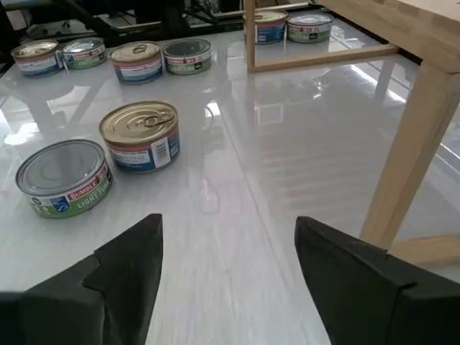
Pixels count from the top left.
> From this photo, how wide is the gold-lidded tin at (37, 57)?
Roughly 77 mm.
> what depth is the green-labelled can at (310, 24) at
Roughly 572 mm.
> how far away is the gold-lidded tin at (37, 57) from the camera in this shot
Roughly 564 mm.
